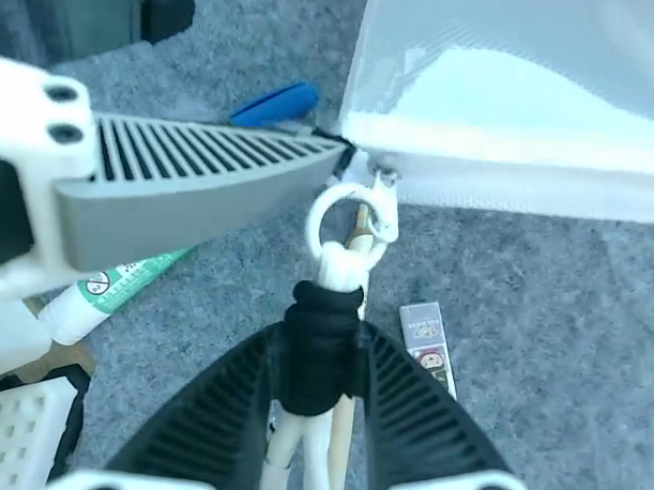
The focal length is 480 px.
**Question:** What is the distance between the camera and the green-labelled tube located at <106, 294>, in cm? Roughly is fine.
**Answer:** 20 cm

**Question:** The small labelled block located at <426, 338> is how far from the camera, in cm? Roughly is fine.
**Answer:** 20 cm

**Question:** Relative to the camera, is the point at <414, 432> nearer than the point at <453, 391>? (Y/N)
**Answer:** Y

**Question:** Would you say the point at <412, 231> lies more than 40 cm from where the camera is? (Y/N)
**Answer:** N

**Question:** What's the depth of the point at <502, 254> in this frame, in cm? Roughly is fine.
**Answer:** 21 cm

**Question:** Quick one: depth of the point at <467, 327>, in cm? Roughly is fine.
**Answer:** 21 cm

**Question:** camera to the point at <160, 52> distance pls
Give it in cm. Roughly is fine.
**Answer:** 23 cm

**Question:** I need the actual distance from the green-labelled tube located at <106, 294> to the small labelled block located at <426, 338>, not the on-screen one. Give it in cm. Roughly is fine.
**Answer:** 13 cm

